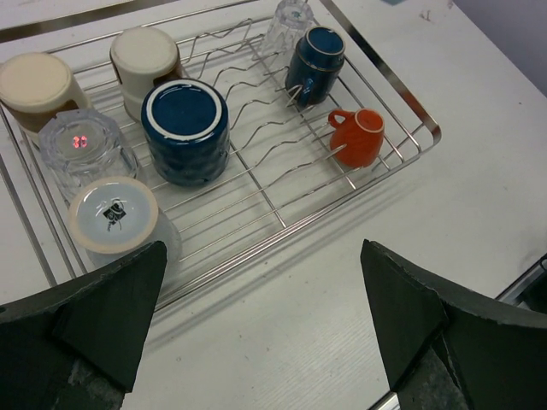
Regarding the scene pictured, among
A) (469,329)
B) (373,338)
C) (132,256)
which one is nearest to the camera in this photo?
(469,329)

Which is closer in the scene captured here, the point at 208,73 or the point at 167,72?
the point at 167,72

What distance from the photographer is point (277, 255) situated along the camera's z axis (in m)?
0.395

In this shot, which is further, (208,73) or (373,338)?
(208,73)

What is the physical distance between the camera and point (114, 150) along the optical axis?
291 mm

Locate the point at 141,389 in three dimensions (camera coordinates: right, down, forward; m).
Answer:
(-0.133, 0.176, 0.318)

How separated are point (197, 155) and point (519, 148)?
52.8 cm

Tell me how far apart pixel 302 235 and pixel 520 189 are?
14.34 inches

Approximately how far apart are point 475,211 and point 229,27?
1.528 ft

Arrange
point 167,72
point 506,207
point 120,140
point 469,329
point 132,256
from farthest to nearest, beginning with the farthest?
point 506,207 → point 167,72 → point 120,140 → point 132,256 → point 469,329

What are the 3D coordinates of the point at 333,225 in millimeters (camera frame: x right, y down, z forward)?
(70, 22, 424)

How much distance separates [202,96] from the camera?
0.324 meters

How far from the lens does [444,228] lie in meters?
0.455

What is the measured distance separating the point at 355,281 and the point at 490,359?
34.4cm

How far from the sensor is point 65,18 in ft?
1.106

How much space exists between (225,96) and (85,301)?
42.3 centimetres

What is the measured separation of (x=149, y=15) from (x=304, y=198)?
0.369 m

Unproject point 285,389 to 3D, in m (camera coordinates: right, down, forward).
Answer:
(0.007, 0.188, 0.341)

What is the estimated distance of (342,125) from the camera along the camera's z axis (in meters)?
0.416

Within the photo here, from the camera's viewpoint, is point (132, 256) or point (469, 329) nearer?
point (469, 329)

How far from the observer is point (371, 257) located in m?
0.133

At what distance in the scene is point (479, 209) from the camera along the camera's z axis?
479 mm

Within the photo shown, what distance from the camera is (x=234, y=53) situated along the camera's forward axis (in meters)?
0.502
